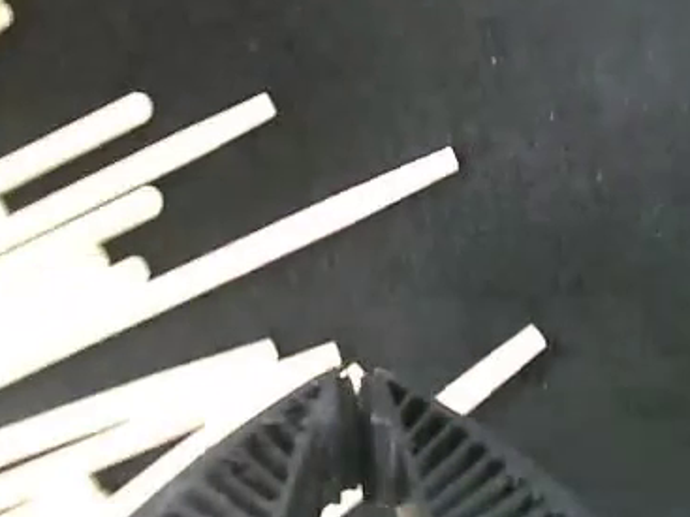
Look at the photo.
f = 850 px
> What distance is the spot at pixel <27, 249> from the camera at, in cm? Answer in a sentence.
Its depth is about 17cm.
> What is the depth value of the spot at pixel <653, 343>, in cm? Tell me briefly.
15cm or so.
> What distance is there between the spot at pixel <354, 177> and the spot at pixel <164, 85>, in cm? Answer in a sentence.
That's roughly 4cm.
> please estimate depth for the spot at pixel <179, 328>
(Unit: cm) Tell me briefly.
Close to 17cm.
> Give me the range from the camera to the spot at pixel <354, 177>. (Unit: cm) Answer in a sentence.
Its depth is about 16cm.
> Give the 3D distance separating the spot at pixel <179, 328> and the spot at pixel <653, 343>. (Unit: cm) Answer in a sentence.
They're about 9cm apart.
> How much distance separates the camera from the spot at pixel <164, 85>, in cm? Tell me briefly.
Close to 17cm.
